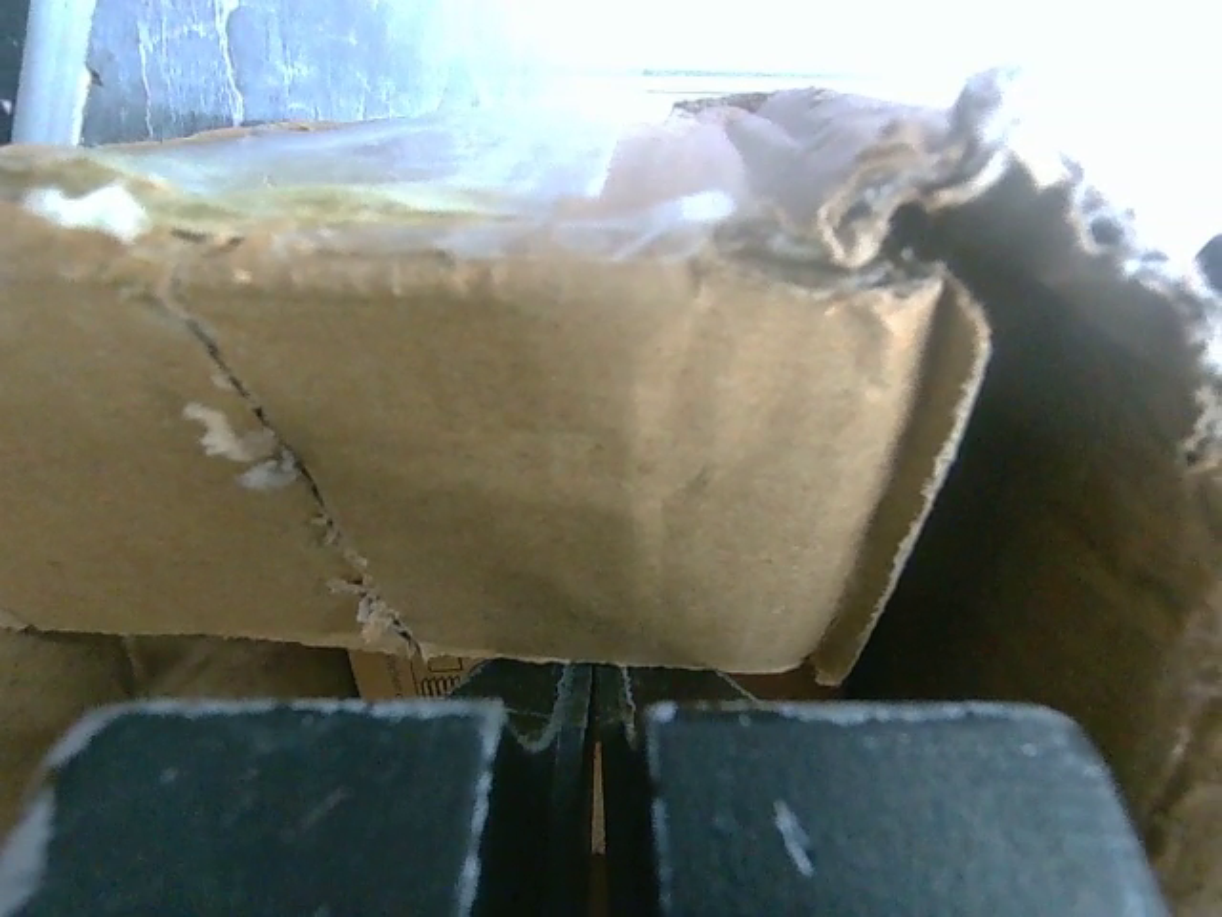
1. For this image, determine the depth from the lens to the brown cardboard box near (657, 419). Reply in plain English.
The depth is 63 millimetres.
